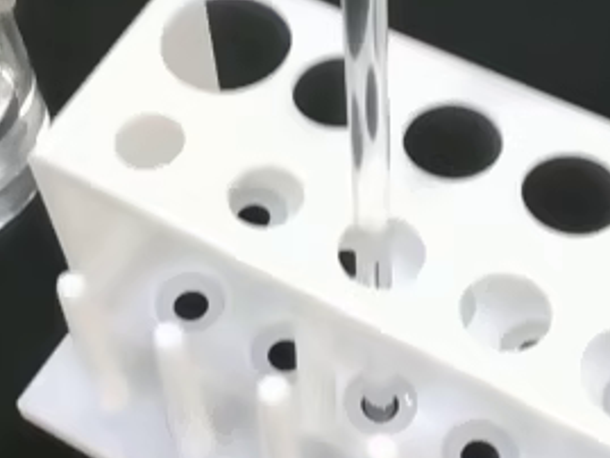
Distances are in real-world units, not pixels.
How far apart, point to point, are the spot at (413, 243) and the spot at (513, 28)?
154 millimeters.

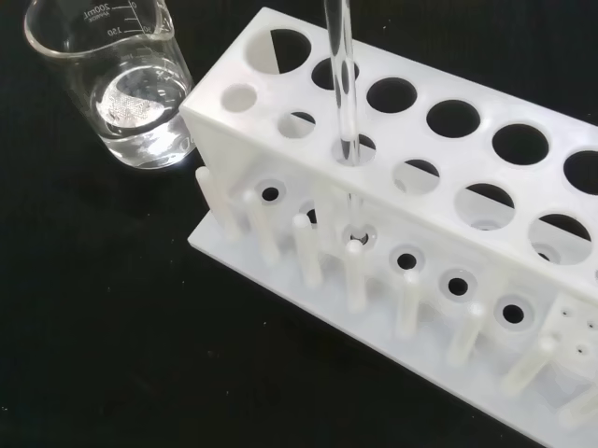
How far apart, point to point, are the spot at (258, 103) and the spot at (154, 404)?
156 millimeters.

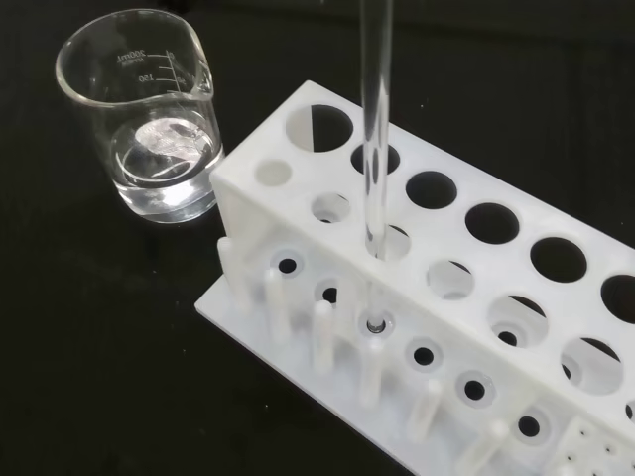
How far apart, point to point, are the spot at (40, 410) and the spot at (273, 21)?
298 millimeters.

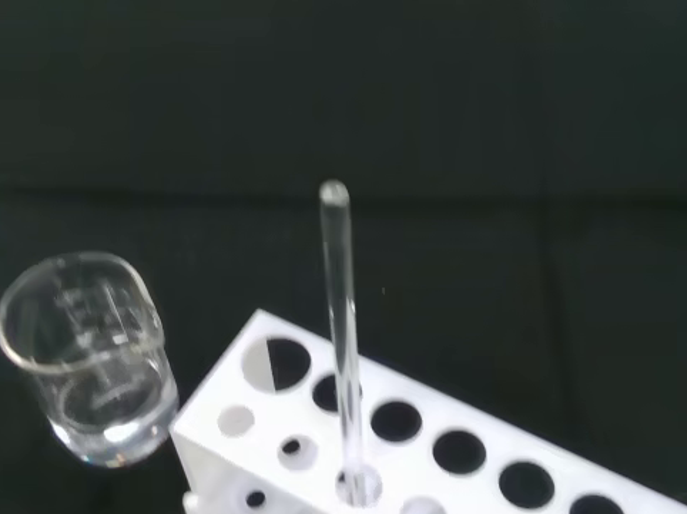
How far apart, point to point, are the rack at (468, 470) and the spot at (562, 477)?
38 millimeters.

